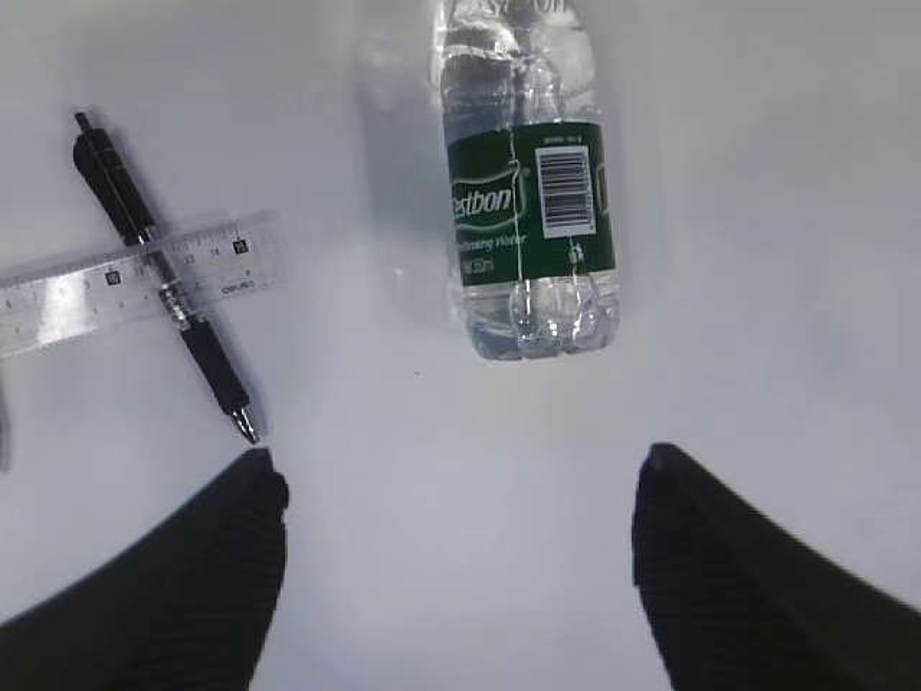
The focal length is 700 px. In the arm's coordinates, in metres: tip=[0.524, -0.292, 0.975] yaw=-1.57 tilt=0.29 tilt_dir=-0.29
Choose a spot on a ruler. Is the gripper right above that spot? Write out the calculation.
Ruler: at (65, 301)
Where the gripper would land: (411, 312)
Offset right in the picture: about -0.135 m
Offset up in the picture: about 0.007 m
Picture right, in the arm's axes = (cos(yaw), sin(yaw)) = (cos(-1.57), sin(-1.57)) = (0.001, -1.000)
Picture up, in the arm's axes = (-sin(yaw), cos(yaw)) = (1.000, 0.001)
Move = offset right * picture right + offset up * picture up = -0.135 * (0.001, -1.000) + 0.007 * (1.000, 0.001) = (0.007, 0.135) m
Goal = tip + move = (0.524, -0.292) + (0.007, 0.135) = (0.531, -0.157) m
Length of the move = sqrt(0.007^2 + 0.135^2) = 0.135 m
Lined up (within 0.02 m)? 0.135 >= 0.02, so no
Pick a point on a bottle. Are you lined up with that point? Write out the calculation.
Bottle: at (523, 130)
Where the gripper would land: (411, 312)
Offset right in the picture: about 0.037 m
Offset up in the picture: about 0.071 m
Picture right, in the arm's axes = (cos(yaw), sin(yaw)) = (cos(-1.57), sin(-1.57)) = (0.001, -1.000)
Picture up, in the arm's axes = (-sin(yaw), cos(yaw)) = (1.000, 0.001)
Move = offset right * picture right + offset up * picture up = 0.037 * (0.001, -1.000) + 0.071 * (1.000, 0.001) = (0.071, -0.037) m
Goal = tip + move = (0.524, -0.292) + (0.071, -0.037) = (0.595, -0.329) m
Length of the move = sqrt(0.071^2 + (-0.037)^2) = 0.080 m
Lined up (within 0.02 m)? 0.080 >= 0.02, so no
